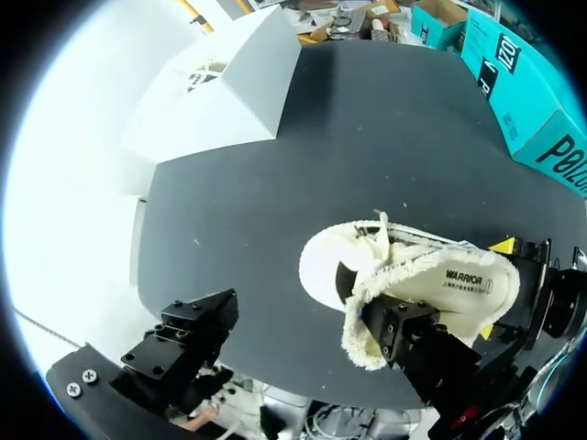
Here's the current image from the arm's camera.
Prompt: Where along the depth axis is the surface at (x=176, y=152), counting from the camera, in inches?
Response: 13.2 in

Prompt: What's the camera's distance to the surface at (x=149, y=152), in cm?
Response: 32.5 cm

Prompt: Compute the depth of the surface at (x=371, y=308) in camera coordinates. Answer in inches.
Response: 3.5 in

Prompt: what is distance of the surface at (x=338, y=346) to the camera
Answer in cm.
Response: 20.2 cm

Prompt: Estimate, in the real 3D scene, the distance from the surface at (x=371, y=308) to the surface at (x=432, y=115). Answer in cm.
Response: 28.6 cm

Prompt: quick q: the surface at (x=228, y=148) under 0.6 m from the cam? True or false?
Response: True

